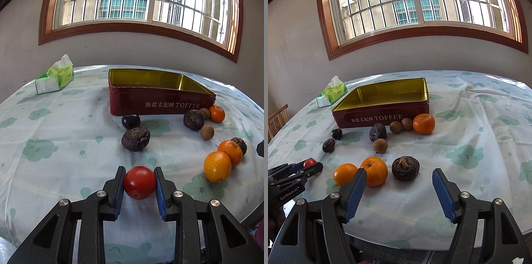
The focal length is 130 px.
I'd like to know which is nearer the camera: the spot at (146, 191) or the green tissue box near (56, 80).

spot at (146, 191)

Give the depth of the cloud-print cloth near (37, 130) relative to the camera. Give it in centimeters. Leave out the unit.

17.4

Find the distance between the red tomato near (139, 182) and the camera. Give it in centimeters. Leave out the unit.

9.3

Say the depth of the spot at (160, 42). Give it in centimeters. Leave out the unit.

63.4

